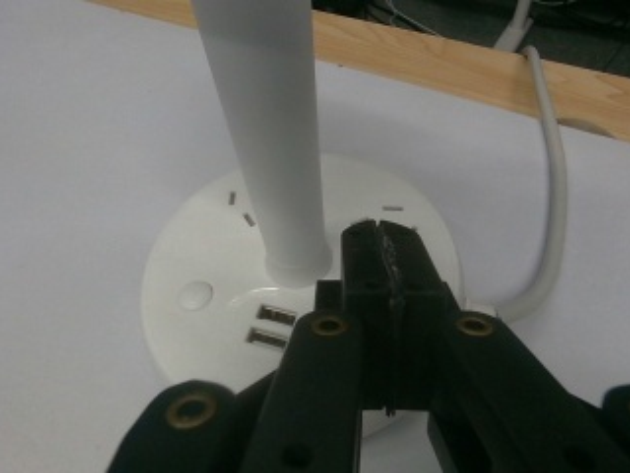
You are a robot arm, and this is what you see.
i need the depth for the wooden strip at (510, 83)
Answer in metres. It's about 0.295 m away.
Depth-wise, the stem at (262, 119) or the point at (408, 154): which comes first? The stem at (262, 119), I think.
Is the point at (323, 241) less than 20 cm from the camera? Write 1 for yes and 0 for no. 1
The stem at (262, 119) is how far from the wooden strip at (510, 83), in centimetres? It comes to 26.1 cm.
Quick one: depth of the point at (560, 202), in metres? About 0.196 m.
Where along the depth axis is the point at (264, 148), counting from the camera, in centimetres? Roughly 10.4 cm.
